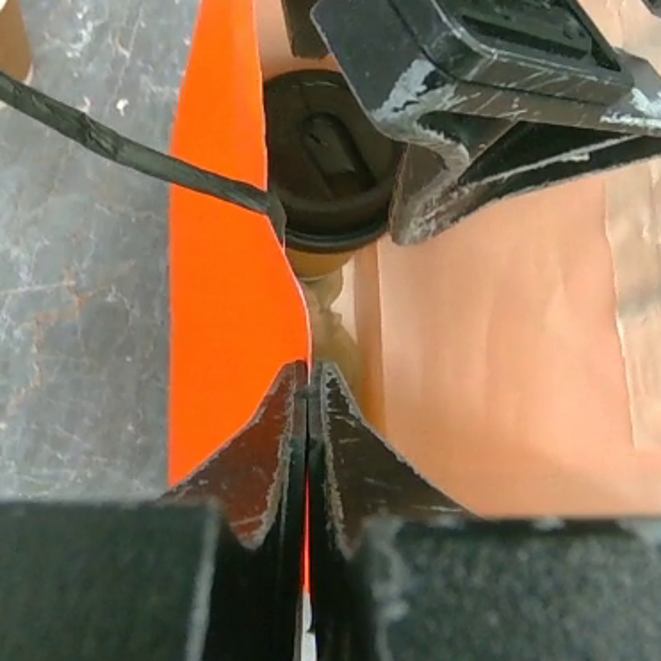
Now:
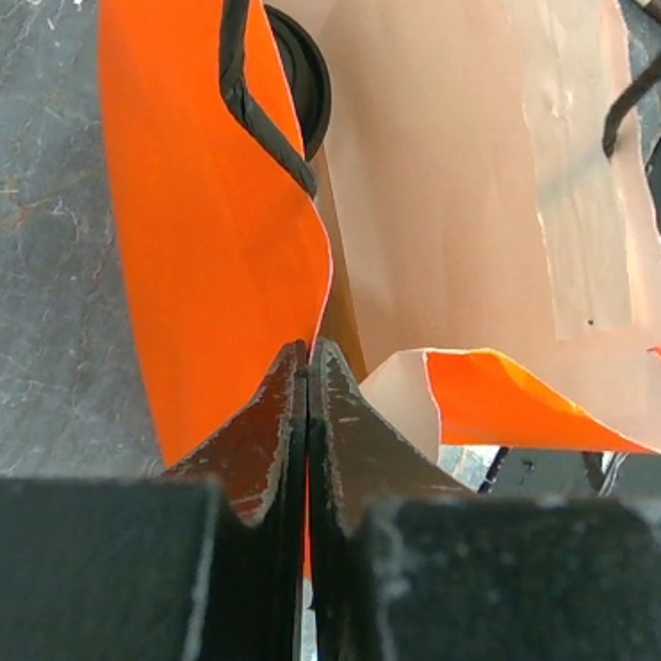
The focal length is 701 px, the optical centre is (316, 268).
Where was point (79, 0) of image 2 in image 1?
[121, 105]
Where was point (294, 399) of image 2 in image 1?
on the gripper
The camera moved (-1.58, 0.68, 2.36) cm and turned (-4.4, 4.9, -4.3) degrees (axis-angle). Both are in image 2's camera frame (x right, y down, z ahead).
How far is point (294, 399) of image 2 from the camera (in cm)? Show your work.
Same point in image 1: it moves with the camera, so can't triangulate
Depth by eye ≈ 11.2 cm
